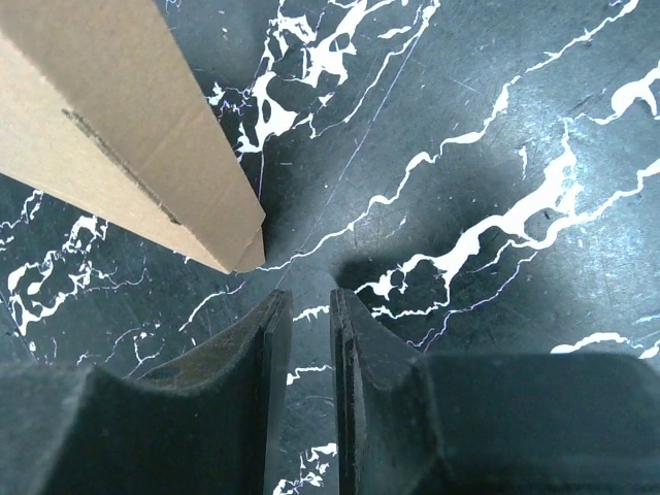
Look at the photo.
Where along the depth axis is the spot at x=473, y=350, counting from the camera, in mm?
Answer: 161 mm
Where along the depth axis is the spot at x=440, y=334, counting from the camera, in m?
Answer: 0.167 m
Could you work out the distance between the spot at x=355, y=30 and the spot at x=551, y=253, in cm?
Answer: 11.5 cm
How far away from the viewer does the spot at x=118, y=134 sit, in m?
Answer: 0.095 m
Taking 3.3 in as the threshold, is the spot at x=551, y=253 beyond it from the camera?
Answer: yes
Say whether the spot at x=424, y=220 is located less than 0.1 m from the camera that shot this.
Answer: no
